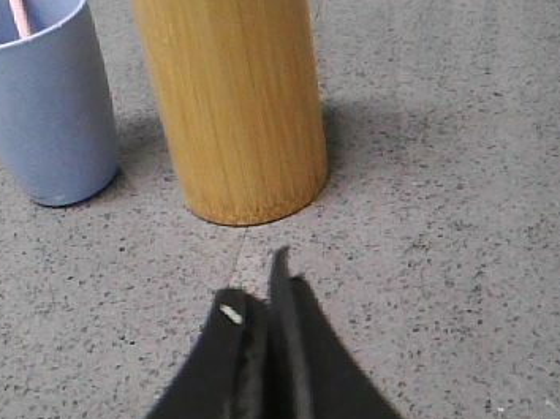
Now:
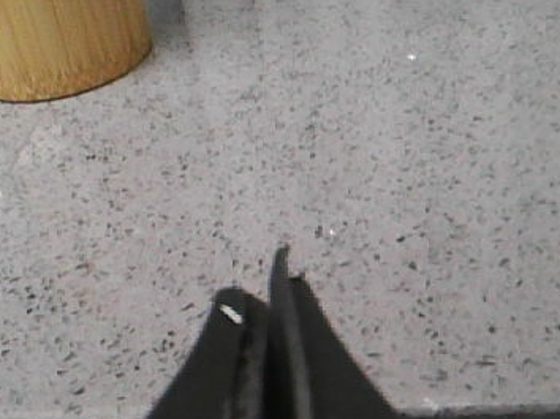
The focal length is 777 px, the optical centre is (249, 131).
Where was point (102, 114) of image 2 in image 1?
[293, 248]
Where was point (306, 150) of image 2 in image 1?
[473, 315]
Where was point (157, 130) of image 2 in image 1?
[342, 272]
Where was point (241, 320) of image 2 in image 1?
on the gripper
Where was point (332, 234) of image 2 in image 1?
[500, 411]
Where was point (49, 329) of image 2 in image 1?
out of view
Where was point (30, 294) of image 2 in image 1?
out of view
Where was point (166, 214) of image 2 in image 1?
hidden
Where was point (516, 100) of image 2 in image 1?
out of view
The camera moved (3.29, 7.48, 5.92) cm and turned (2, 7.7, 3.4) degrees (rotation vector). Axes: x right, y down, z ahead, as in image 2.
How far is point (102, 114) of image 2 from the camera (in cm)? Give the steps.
Match in image 1: (293, 248)
Lens distortion: small
Without the rotation = (293, 248) rotated by (-2, -7.7, -3.4) degrees = (196, 276)
Shift in y = 276 - 114 = 162 px
Pixels from centre = 276 - 131 = 145 px
Depth = (focal length * move down - pixels from centre * move ahead) / shift = (777 * 7.48 - 145 * 5.92) / 162 = (5811.96 - 858.4) / 162 = 4953.56 / 162 = 30.6 cm
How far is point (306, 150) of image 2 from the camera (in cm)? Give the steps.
Match in image 1: (473, 315)
Lens distortion: small
Without the rotation = (473, 315) rotated by (-2, -7.7, -3.4) degrees = (376, 328)
Shift in y = 328 - 150 = 178 px
Pixels from centre = 328 - 131 = 197 px
Depth = (focal length * move down - pixels from centre * move ahead) / shift = (777 * 7.48 - 197 * 5.92) / 178 = (5811.96 - 1166.24) / 178 = 4645.72 / 178 = 26.1 cm
